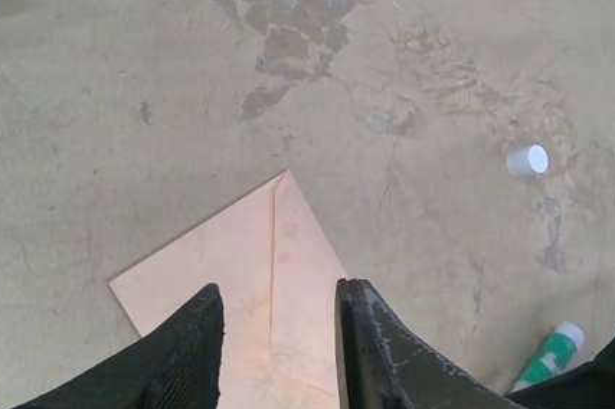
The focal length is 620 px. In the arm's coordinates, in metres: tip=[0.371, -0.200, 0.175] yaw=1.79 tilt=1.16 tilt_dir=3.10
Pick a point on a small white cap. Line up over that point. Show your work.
Small white cap: at (526, 162)
Where the gripper would land: (127, 315)
Offset right in the image ≈ 0.254 m
Offset up in the image ≈ 0.107 m
Image right, in the arm's axes = (cos(yaw), sin(yaw)) = (cos(1.79), sin(1.79)) = (-0.217, 0.976)
Image up, in the arm's axes = (-sin(yaw), cos(yaw)) = (-0.976, -0.217)
Move = offset right × image right + offset up × image up = 0.254 × (-0.217, 0.976) + 0.107 × (-0.976, -0.217) = (-0.160, 0.225) m
Goal = tip + move = (0.371, -0.200) + (-0.160, 0.225) = (0.211, 0.025) m
Length of the move = √((-0.160)² + 0.225²) = 0.276 m
Lined up before the move (within 0.02 m)? 0.276 ≥ 0.02, so no
